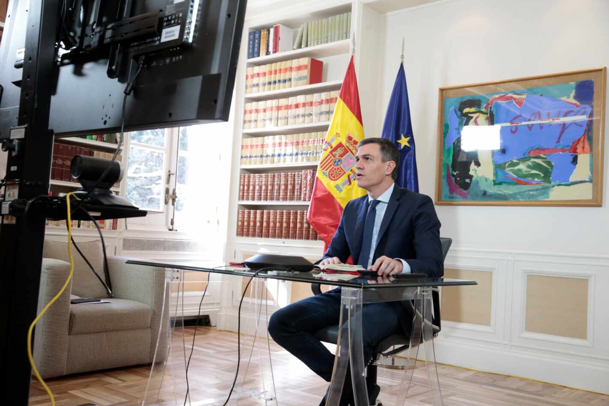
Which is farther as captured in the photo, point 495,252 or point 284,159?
point 284,159

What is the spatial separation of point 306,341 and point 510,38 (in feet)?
8.95

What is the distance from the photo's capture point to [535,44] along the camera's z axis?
372cm

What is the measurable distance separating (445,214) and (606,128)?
3.78 ft

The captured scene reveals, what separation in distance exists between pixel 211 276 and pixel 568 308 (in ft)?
7.99

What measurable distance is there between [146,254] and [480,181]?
274cm

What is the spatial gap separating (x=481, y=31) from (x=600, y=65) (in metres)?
0.83

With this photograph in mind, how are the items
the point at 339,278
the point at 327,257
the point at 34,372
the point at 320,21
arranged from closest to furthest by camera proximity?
1. the point at 339,278
2. the point at 327,257
3. the point at 34,372
4. the point at 320,21

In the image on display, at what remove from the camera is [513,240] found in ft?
12.2

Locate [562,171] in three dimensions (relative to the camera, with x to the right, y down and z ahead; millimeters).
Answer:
(1614, -198, 3527)

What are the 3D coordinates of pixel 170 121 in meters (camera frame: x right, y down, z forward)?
(-0.30, -0.18, 1.26)

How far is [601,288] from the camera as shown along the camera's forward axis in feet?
11.0

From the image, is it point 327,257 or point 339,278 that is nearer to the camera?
point 339,278

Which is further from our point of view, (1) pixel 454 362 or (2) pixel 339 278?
(1) pixel 454 362

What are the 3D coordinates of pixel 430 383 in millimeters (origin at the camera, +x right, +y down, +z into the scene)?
(427, 613, 1916)

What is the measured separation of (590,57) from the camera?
3500 millimetres

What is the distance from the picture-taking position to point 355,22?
430cm

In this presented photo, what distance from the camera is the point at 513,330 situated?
3636mm

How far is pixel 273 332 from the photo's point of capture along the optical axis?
7.21 ft

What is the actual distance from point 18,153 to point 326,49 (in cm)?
344

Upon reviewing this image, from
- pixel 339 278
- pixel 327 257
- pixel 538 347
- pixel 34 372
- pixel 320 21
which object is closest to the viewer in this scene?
pixel 339 278

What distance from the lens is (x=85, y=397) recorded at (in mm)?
2677

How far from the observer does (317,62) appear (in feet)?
15.2
